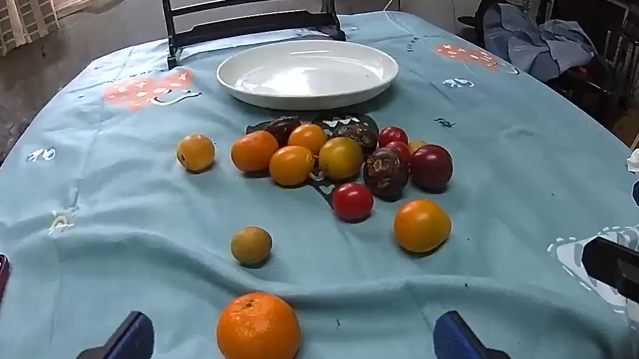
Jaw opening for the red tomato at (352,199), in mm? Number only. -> 32
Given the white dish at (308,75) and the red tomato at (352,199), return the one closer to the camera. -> red tomato
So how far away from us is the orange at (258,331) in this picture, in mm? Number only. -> 166
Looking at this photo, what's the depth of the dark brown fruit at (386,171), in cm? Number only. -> 27.2
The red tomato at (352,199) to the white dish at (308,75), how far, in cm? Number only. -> 30.6
